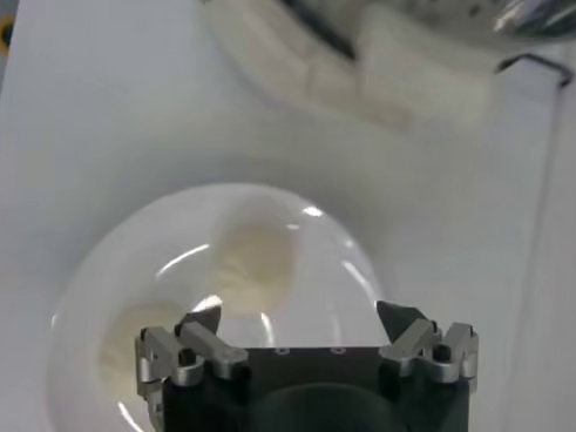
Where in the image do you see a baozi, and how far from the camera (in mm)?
[258, 264], 373 mm

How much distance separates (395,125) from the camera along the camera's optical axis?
42.4 cm

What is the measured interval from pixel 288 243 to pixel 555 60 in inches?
16.39

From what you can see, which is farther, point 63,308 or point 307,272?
point 307,272

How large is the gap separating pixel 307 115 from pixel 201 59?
0.374 feet

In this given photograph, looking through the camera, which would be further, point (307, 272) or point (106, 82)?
point (307, 272)

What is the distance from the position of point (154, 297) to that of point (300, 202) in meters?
0.157

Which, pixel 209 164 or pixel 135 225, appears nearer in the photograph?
pixel 135 225

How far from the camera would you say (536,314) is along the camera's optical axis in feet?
1.549

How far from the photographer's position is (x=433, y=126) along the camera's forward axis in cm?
43.9

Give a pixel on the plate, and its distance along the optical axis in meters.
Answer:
(339,283), 0.392 meters

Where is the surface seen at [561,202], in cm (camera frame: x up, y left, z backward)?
(1.6, -33.2, -47.1)

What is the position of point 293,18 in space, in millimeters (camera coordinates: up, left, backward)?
(116, -3, -228)

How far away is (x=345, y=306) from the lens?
1.298ft

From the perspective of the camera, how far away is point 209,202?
1.120ft

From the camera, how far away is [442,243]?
448mm

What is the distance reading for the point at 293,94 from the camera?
1.161 feet

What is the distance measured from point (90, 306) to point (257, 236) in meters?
0.155

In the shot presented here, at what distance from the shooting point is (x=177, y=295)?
1.154 ft
